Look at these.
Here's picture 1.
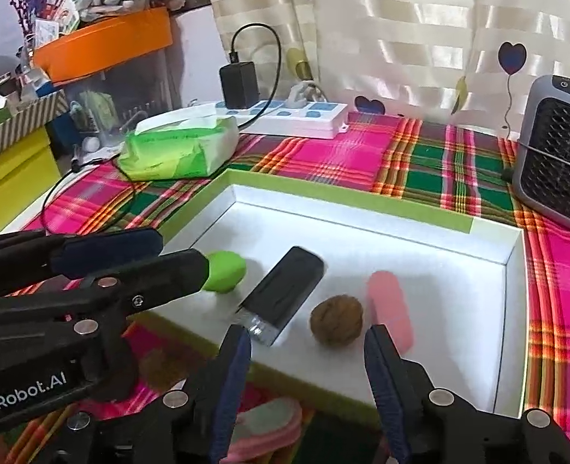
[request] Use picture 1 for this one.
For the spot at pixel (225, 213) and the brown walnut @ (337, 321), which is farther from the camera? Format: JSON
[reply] {"answer": "spot at pixel (225, 213)"}
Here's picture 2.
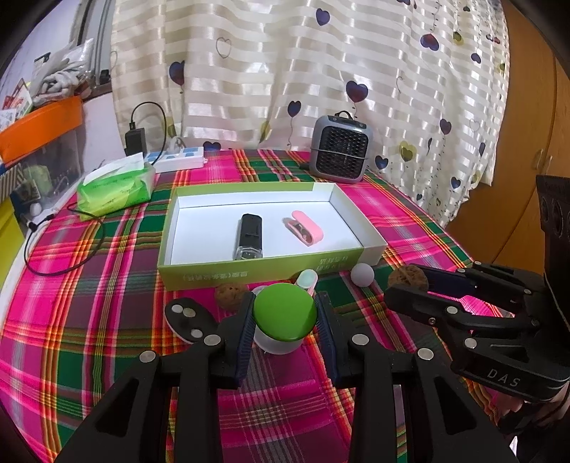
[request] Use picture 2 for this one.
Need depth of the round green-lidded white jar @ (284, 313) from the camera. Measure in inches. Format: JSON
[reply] {"answer_in": 4.1}
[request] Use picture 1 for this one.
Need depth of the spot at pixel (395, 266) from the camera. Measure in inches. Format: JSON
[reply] {"answer_in": 8.8}
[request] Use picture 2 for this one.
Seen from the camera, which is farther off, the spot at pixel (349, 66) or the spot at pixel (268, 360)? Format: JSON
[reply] {"answer": "spot at pixel (349, 66)"}
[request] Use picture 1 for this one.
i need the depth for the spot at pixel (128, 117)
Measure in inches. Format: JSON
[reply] {"answer_in": 20.7}
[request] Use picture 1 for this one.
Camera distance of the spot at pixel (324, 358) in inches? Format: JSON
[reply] {"answer_in": 7.0}
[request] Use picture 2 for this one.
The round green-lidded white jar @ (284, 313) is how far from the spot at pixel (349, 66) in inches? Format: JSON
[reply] {"answer_in": 24.4}
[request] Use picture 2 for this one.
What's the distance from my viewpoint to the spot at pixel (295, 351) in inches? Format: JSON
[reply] {"answer_in": 6.5}
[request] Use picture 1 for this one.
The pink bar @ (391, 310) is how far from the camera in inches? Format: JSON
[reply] {"answer_in": 6.7}
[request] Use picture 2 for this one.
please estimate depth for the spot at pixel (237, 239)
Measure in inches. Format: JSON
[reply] {"answer_in": 10.1}
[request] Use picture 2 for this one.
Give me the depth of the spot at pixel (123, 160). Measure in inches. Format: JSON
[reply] {"answer_in": 10.4}
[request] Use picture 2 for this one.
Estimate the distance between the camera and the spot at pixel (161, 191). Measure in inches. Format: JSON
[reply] {"answer_in": 12.8}
